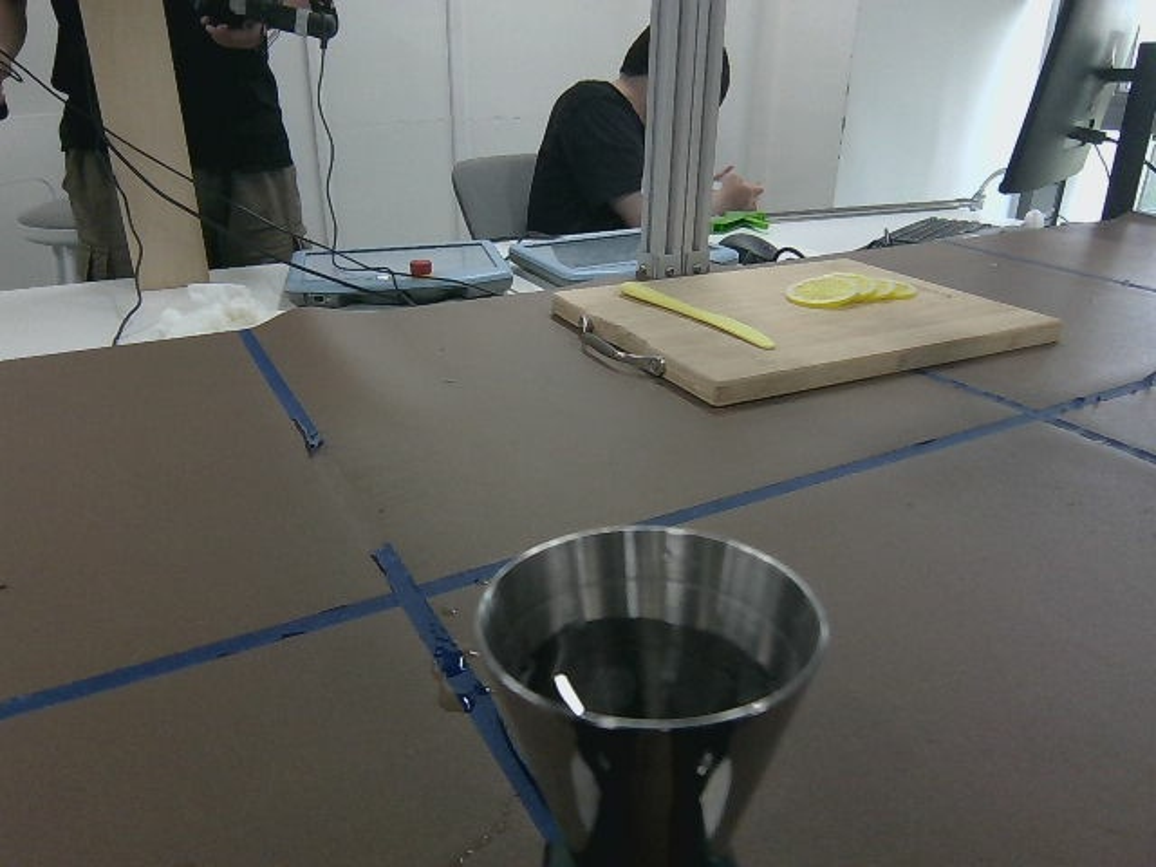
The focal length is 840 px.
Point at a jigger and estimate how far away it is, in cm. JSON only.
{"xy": [652, 654], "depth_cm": 20.8}
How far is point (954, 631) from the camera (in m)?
0.32
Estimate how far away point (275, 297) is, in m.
1.13
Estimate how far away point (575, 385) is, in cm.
55.9
